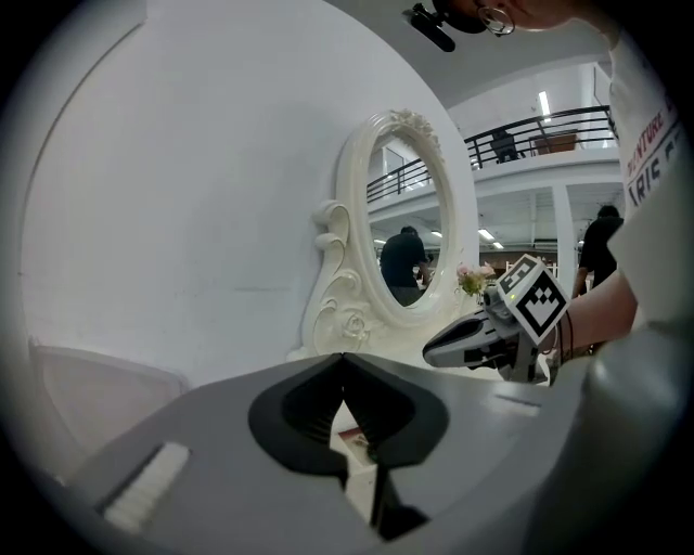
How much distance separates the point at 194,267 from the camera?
210 mm

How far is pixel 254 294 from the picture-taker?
0.26 metres

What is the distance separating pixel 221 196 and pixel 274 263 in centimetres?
15.1

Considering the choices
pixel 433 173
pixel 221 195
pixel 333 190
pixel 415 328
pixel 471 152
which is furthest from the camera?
pixel 471 152

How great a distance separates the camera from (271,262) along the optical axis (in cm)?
27.8

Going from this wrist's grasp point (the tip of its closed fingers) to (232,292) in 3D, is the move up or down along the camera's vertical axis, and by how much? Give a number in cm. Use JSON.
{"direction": "up", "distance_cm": 2.6}

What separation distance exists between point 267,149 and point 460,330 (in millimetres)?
462

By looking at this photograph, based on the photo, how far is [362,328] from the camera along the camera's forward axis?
0.32 metres

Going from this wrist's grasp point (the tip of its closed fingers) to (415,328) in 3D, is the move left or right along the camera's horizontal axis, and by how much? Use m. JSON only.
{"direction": "right", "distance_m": 0.205}

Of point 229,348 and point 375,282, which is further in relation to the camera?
point 375,282

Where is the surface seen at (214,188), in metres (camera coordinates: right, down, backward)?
(-0.220, -0.149, -0.213)

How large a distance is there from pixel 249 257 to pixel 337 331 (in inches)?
8.19

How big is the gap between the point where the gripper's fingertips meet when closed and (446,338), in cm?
18.4

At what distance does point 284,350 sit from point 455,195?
30.55 inches

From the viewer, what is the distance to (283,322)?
292 millimetres

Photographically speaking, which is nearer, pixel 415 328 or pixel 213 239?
pixel 213 239

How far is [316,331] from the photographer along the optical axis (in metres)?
0.28

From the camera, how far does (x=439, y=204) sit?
579 millimetres

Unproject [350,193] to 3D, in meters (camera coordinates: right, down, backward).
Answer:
(0.012, -0.160, -0.296)

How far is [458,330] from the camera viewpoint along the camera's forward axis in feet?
0.70

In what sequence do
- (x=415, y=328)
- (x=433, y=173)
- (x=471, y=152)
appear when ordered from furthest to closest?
(x=471, y=152)
(x=433, y=173)
(x=415, y=328)

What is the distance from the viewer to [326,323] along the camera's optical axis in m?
0.30

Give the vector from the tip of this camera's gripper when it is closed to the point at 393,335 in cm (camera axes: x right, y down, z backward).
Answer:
(12.0, 10.3, -29.8)

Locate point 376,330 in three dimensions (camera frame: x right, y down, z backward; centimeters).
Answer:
(7.6, 12.8, -37.3)

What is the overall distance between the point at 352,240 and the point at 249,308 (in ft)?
0.74

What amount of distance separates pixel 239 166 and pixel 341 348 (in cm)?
39.8

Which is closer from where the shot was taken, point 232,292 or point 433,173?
point 232,292
